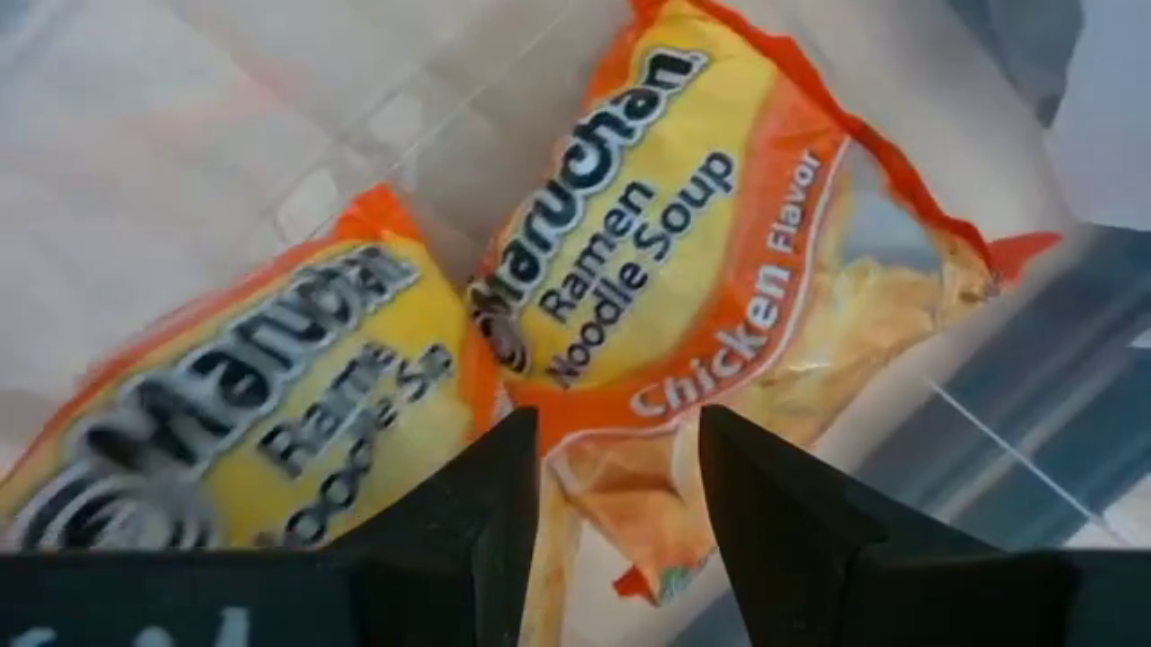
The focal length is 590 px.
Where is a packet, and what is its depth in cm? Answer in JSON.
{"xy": [732, 257], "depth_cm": 12.4}
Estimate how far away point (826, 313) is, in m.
0.125
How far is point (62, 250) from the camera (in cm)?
15.9
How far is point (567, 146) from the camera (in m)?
0.131
